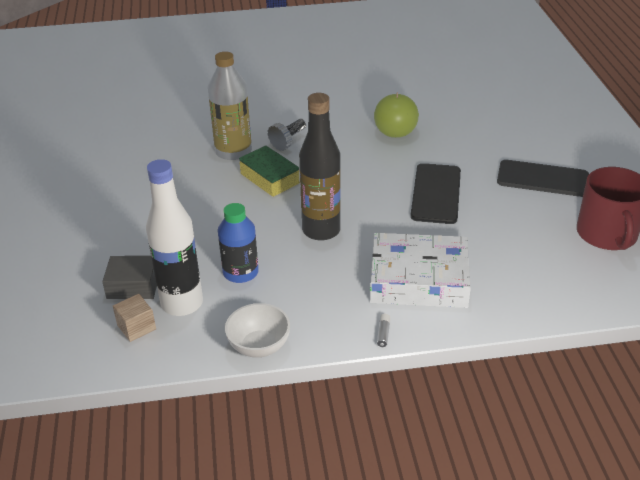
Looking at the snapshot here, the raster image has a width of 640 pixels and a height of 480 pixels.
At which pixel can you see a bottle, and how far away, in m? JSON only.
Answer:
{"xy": [229, 109], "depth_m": 1.404}

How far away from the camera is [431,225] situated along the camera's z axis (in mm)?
1320

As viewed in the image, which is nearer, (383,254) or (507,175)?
(383,254)

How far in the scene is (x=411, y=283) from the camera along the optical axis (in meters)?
1.161

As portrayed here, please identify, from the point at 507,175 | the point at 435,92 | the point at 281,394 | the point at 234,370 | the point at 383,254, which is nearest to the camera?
the point at 234,370

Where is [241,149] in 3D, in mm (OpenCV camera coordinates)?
(-135, -156, 1461)

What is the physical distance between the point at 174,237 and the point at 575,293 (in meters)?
0.563

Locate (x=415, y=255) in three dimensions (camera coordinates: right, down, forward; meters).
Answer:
(0.136, 0.022, 1.206)

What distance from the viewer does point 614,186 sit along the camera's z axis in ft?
4.261

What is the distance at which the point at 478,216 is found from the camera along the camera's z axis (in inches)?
52.56

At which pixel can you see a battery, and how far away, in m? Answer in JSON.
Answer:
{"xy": [383, 330], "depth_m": 1.128}

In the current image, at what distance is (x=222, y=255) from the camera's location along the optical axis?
1.207 meters

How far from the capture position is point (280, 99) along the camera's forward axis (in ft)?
5.326

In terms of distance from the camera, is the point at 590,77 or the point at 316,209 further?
the point at 590,77

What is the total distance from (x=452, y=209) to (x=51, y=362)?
639 mm

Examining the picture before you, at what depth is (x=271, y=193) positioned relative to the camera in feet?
4.525

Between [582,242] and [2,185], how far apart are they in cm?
94.5

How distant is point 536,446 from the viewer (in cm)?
185.4

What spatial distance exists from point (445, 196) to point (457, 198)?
0.064 ft
